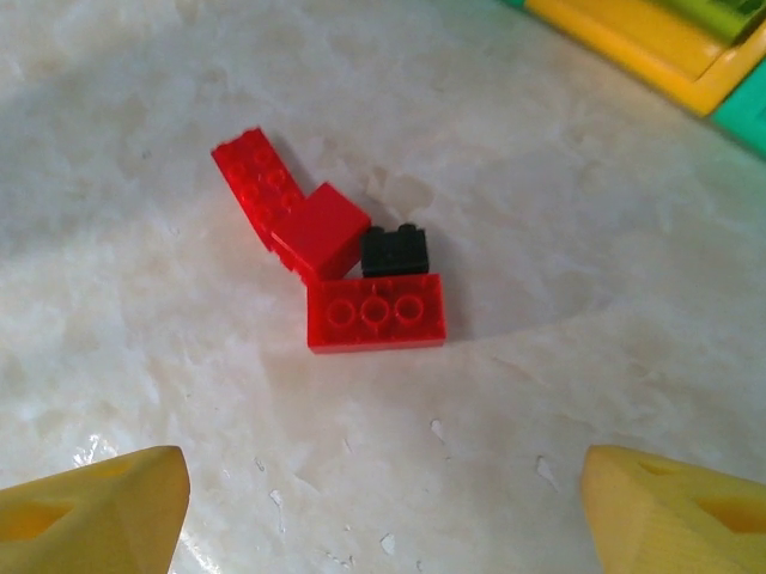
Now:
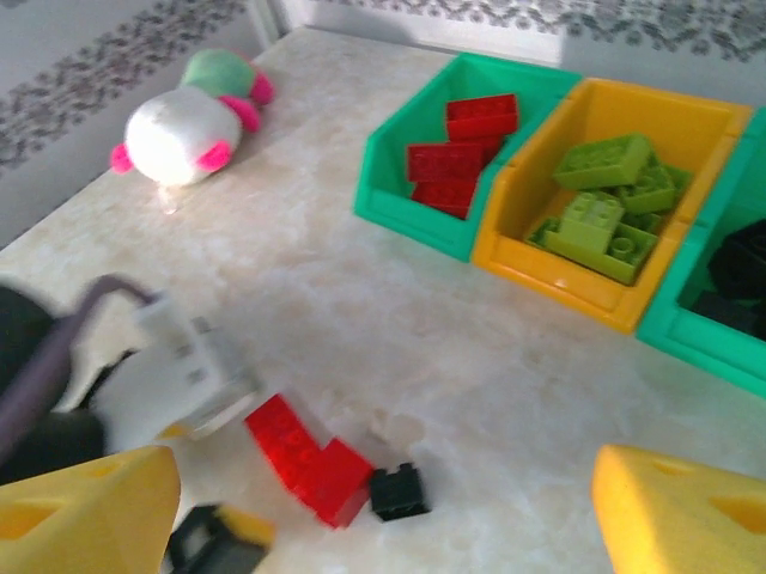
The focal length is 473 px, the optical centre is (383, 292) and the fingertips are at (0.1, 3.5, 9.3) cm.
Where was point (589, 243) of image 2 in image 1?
out of view
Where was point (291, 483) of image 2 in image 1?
[265, 228]
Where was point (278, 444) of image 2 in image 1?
[253, 182]
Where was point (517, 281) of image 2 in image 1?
[573, 39]
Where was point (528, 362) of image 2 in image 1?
[568, 140]
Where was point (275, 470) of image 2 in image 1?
[247, 211]
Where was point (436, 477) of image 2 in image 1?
[441, 247]
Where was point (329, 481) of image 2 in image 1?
[312, 232]
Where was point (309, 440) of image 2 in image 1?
[292, 183]
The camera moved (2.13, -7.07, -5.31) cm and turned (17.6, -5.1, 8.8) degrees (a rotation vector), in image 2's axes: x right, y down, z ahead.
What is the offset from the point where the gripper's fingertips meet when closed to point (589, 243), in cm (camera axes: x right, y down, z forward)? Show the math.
In image 1: out of view, so can't triangulate
Depth: about 30.9 cm
Right of the camera = (x - centre x) * depth / focal length = (589 - 383) * 30.9 / 473 = 13.5 cm
Down from the camera = (y - centre y) * depth / focal length = (243 - 292) * 30.9 / 473 = -3.2 cm
Offset = (right, down, depth) - fingertips = (13.5, -3.2, 30.9) - (0.1, 3.5, 9.3) = (13.4, -6.7, 21.6) cm
Would the fingertips close on that exact spot? no
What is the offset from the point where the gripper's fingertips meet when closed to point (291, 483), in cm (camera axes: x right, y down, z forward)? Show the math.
In image 1: (265, 228)
Lens distortion: small
Without the rotation = (265, 228) rotated by (-17.6, 5.1, -8.8) degrees = (311, 389)
Shift in y = 389 - 483 = -94 px
Pixels from centre = 389 - 292 = 97 px
Depth = (focal length * move down - pixels from centre * move ahead) / shift = (473 * (-7.07) - 97 * (-5.31)) / (-94) = (-3344.11 - (-515.07)) / (-94) = -2829.04 / (-94) = 30.1 cm
Right of the camera: about -5.9 cm
Down from the camera: about 12.3 cm
Offset = (right, down, depth) - fingertips = (-5.9, 12.3, 30.1) - (0.1, 3.5, 9.3) = (-6.0, 8.8, 20.8) cm
Would the fingertips close on that exact spot? no
